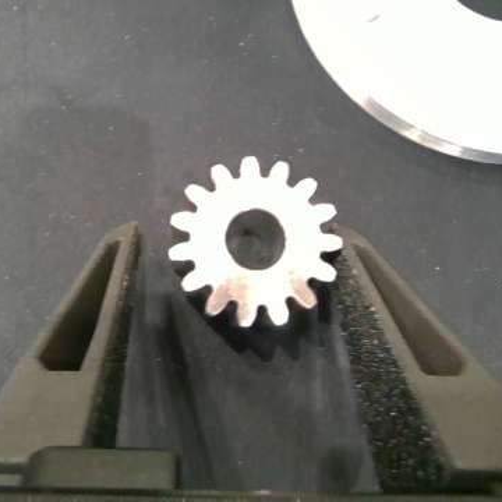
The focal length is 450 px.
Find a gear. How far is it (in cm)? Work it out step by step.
Position in the image: (257, 209)
Edges: (215, 191), (305, 307)
Apparent span = sqrt((305 - 215)^2 + (307 - 191)^2) = 147 px
Physical span ≈ 3.5 cm
Distance = focal length * physical span / apparent span = 450 * 3.5 / 147 = 10.7 cm
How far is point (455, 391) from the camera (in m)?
0.07
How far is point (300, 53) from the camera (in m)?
0.15
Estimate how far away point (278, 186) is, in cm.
11.2
